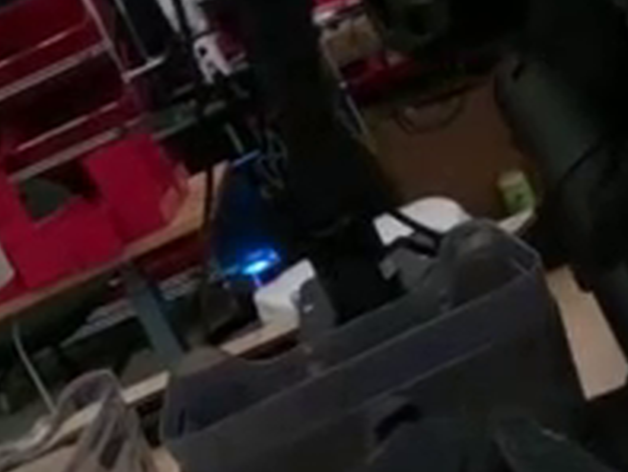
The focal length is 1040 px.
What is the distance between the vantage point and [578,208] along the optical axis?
0.293 m

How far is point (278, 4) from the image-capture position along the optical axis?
60.5 centimetres

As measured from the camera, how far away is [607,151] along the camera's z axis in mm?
286

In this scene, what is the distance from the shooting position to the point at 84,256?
280.4 cm

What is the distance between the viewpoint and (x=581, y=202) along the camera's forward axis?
0.955 feet

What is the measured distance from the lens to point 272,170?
71.0cm

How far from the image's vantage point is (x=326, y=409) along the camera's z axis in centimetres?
45.1

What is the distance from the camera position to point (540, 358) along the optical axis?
0.444 meters
